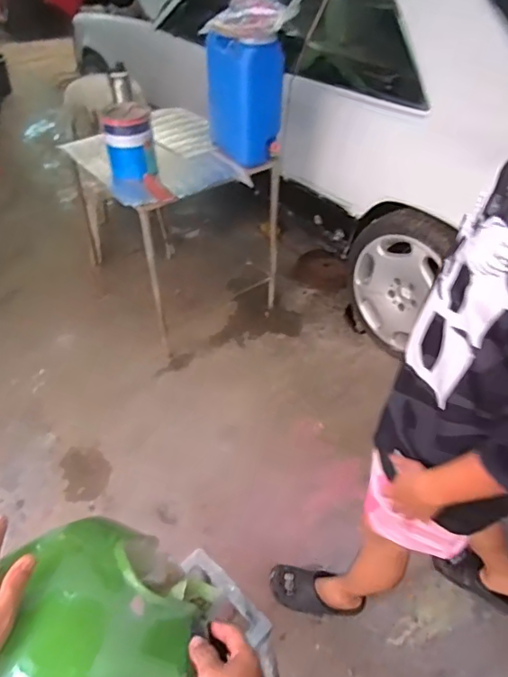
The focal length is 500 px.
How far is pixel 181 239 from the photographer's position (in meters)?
2.721

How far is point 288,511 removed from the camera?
166.5cm

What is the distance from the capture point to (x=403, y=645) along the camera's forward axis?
1352 millimetres

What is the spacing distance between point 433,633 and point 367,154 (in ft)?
5.454

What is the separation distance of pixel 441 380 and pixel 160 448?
1.307 m

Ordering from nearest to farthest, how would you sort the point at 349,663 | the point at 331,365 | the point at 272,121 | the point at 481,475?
the point at 481,475, the point at 349,663, the point at 272,121, the point at 331,365

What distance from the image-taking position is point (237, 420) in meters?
1.931

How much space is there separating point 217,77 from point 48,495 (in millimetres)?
1563

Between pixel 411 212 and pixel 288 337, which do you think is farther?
pixel 288 337

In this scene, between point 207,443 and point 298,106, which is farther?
point 298,106

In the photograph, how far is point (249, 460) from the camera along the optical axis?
1806 millimetres

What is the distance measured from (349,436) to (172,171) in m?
1.178

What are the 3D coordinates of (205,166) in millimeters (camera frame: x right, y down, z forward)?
(-174, -619, 1831)

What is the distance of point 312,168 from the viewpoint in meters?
2.254

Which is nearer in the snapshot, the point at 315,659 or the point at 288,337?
the point at 315,659

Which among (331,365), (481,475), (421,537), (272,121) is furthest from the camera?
(331,365)

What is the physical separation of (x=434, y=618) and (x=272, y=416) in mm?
836

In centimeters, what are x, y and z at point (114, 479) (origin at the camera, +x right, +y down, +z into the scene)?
(-48.9, 49.6, 174.9)

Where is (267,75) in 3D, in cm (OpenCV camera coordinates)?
(4.2, -85.5, 165.5)

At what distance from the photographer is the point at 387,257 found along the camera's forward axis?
6.684 ft

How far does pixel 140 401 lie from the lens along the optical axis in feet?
6.656

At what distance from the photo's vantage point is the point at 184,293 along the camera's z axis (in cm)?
253.4

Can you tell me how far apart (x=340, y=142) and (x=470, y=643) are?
1.801 meters
